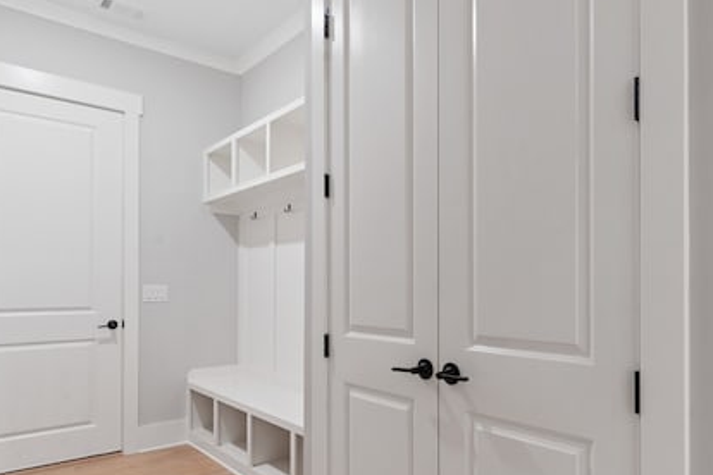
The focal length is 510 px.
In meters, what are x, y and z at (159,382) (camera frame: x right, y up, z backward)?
(-1.41, -1.07, -3.81)

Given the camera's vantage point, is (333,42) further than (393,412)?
Yes

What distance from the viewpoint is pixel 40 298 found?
346cm

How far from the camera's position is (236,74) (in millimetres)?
4348

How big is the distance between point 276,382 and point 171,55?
8.22 feet

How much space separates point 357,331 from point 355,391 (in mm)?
220

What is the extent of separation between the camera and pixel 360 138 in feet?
6.18

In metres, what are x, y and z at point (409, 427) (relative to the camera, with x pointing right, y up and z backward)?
(0.17, -0.61, -1.58)

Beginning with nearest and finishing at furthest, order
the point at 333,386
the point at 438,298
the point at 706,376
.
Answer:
the point at 706,376 → the point at 438,298 → the point at 333,386

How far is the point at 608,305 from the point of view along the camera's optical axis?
107 cm

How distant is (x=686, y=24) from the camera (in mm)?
984

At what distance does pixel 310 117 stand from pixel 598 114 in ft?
4.14

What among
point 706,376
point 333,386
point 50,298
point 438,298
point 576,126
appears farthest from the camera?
point 50,298

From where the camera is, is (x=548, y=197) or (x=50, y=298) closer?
(x=548, y=197)

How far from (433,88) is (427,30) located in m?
0.19

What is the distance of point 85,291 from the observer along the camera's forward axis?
11.8ft

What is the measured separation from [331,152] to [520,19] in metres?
0.90

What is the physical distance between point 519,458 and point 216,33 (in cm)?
359

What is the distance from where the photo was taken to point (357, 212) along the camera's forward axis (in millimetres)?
1876

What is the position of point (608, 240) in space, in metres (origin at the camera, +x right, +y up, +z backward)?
(0.57, -0.01, -1.08)

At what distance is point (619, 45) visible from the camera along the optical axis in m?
1.10

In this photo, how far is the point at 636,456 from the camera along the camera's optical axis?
986mm

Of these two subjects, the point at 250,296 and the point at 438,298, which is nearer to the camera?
the point at 438,298
